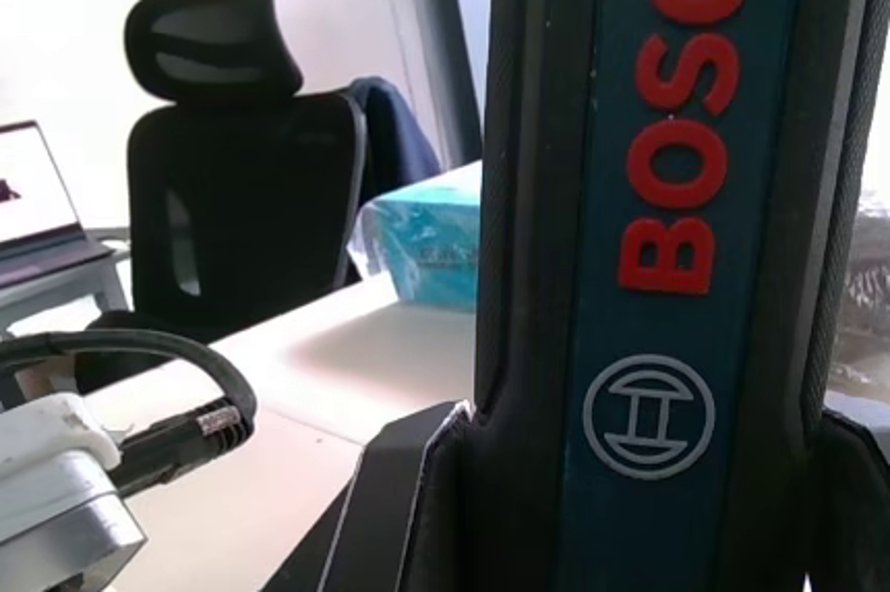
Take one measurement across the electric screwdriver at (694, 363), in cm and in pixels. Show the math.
Actual size ≈ 3.2 cm
Edge pixels: (477, 351), (825, 371)
Apparent size = √((825 - 477)² + (371 - 351)²) = 349 px
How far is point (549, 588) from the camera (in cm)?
7.8
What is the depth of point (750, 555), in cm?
7.6
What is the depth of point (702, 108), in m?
0.064
